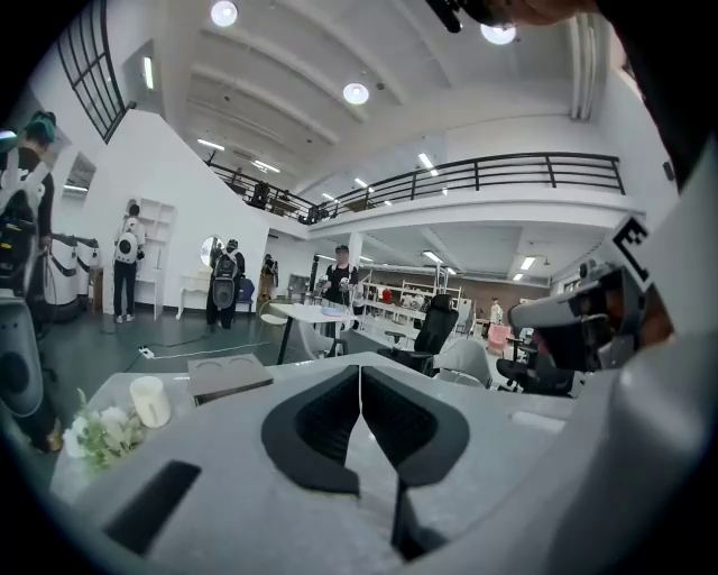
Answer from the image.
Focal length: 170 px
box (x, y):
(230, 377)
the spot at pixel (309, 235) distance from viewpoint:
18.8 ft
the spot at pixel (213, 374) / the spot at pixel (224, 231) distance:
11.5 ft
